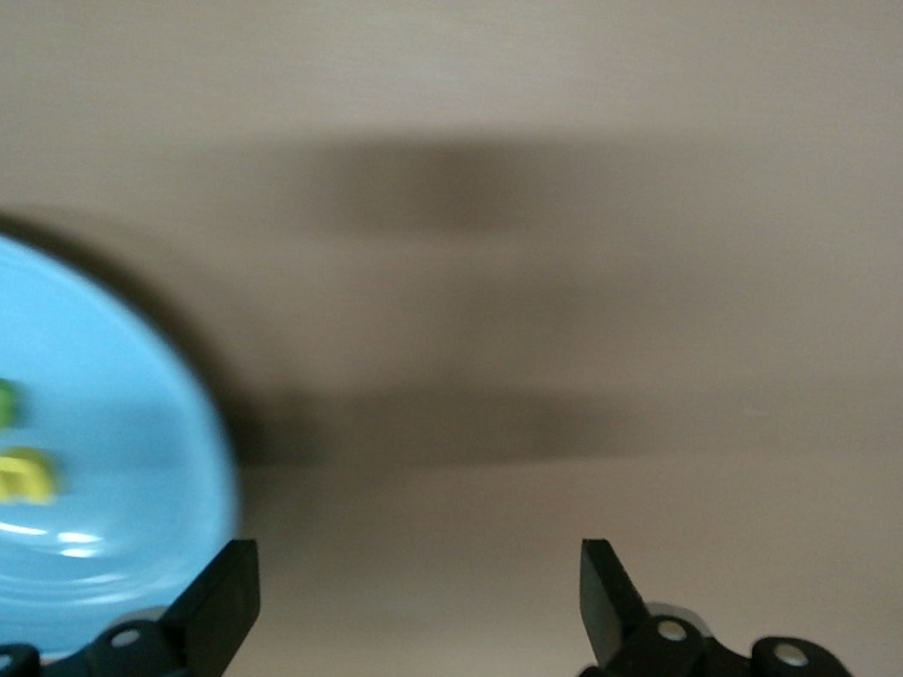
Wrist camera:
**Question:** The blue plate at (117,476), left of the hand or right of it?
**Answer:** left

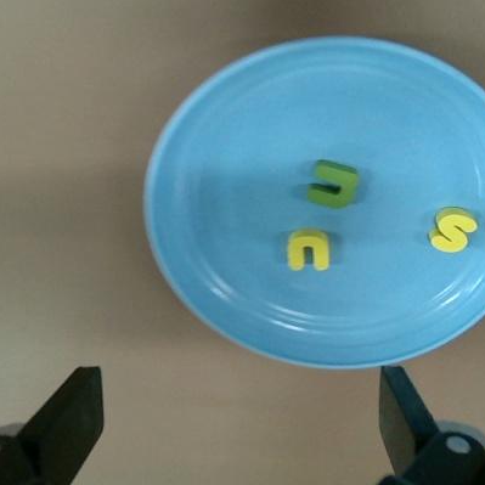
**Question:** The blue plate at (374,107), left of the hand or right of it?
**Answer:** right

